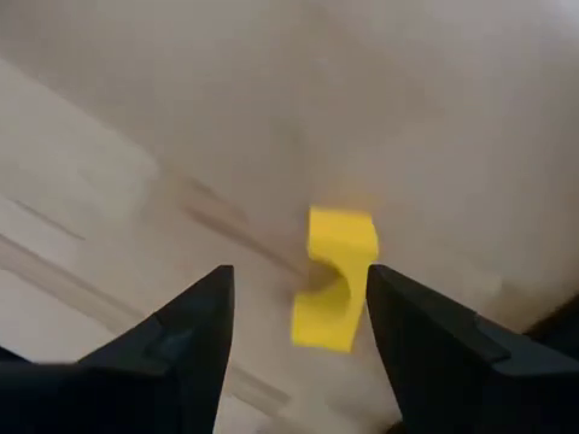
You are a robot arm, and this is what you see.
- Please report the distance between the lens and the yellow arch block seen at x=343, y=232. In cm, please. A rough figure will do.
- About 17 cm
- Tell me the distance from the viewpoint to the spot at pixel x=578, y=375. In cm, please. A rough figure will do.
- About 5 cm
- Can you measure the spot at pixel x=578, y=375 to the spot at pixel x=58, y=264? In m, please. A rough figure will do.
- About 0.25 m
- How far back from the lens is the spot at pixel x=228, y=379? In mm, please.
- About 258 mm
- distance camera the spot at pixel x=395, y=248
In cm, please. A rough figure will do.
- About 20 cm
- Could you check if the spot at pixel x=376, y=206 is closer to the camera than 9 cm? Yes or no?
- No
